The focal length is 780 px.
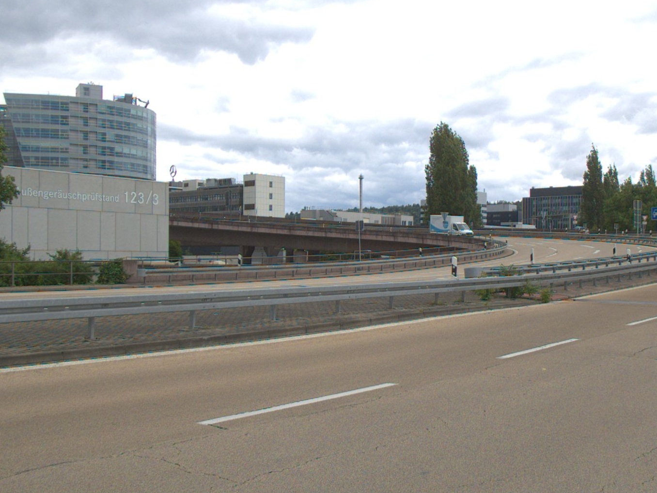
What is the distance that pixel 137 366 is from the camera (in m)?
10.3

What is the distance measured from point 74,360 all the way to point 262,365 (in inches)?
98.9

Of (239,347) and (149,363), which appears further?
(239,347)

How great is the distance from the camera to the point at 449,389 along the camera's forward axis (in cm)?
901

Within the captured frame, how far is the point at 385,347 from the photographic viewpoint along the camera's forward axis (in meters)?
12.8

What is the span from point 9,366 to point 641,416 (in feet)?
24.8

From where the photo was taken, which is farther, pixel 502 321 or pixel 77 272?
pixel 77 272

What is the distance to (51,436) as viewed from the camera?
6.42 m

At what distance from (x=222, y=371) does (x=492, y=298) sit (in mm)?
13394

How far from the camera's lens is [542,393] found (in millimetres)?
8757

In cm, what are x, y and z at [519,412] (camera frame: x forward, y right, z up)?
(763, 188, -157)

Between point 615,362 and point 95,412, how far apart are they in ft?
24.2

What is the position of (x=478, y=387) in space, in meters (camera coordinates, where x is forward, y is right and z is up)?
(9.08, 1.76, -1.58)

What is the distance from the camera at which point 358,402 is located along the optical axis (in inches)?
325

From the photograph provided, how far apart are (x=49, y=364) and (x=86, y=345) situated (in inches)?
45.4

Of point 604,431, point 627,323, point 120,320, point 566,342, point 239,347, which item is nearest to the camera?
point 604,431

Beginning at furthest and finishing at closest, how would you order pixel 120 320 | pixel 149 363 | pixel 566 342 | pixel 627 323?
1. pixel 627 323
2. pixel 120 320
3. pixel 566 342
4. pixel 149 363

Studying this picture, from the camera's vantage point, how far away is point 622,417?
7.46 meters

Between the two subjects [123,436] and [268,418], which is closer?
[123,436]

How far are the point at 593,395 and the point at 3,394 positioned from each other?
251 inches

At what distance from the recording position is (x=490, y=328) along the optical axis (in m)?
15.5

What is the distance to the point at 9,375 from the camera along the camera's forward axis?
369 inches

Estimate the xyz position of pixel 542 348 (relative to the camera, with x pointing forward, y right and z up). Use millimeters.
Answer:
(12726, 3543, -1602)
